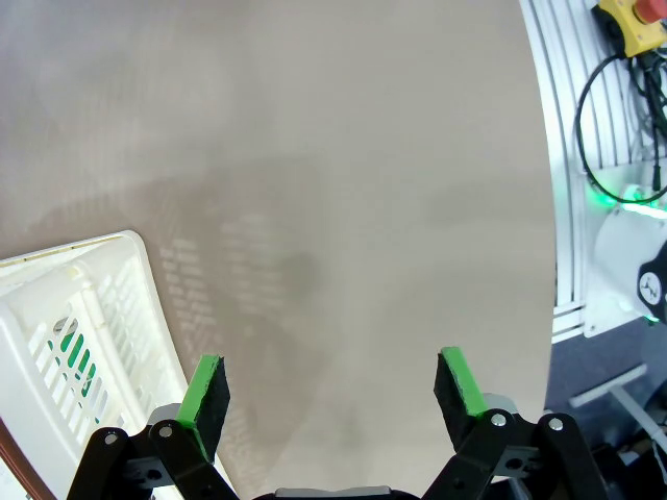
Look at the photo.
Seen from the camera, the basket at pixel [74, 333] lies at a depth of 20.9 centimetres.
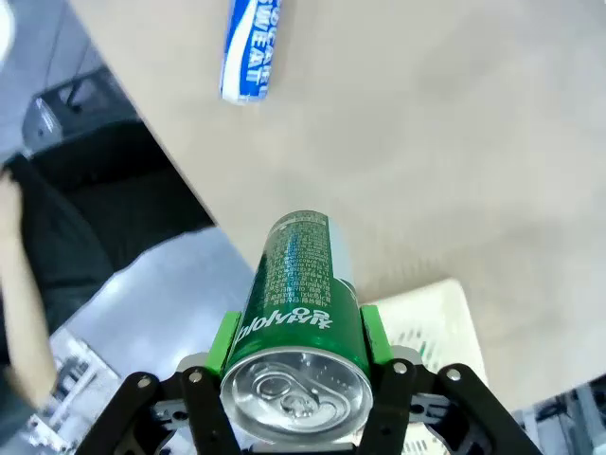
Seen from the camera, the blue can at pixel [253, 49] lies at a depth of 30.2 centimetres.
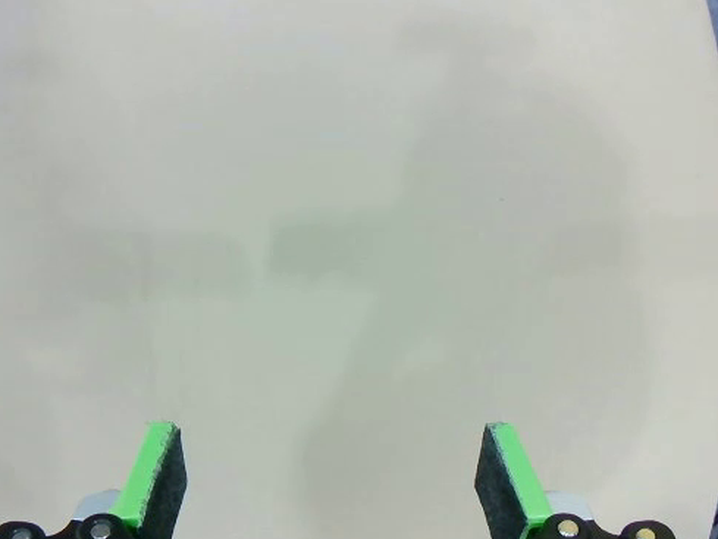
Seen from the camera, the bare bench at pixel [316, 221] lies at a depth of 29.5 centimetres.
